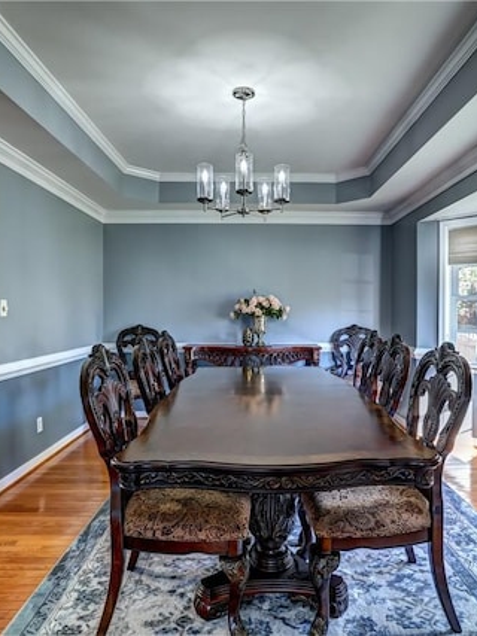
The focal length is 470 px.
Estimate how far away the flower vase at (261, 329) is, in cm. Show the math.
Edge pixels: (260, 315), (259, 346)
Physical size ≈ 30.7 cm
Size in the image = √((260 - 259)² + (346 - 315)²) = 31 px
Depth = focal length × physical size / size in the image = 470 × 30.7 / 31 = 465.5 cm
